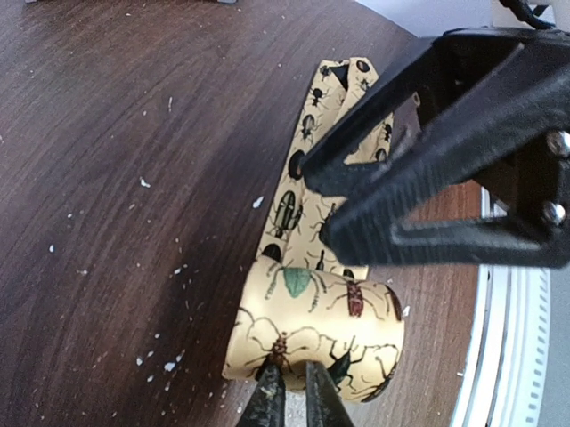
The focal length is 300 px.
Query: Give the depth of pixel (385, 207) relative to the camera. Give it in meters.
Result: About 0.068 m
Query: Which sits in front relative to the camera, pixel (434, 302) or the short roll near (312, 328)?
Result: The short roll near (312, 328)
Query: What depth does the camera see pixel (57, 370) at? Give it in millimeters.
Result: About 106 mm
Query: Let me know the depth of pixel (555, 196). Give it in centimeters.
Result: About 6.2 cm
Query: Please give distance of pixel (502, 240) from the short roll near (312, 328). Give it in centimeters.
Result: About 6.3 cm
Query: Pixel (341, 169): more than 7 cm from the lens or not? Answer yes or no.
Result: Yes
